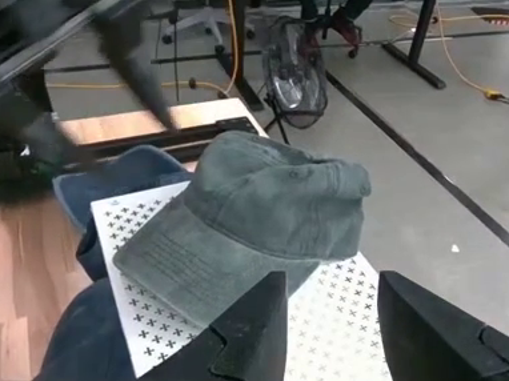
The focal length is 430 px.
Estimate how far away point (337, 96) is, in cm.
276.6
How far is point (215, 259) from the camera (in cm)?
34.8
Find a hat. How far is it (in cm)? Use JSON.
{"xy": [264, 217], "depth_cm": 36.2}
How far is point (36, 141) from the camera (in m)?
0.226
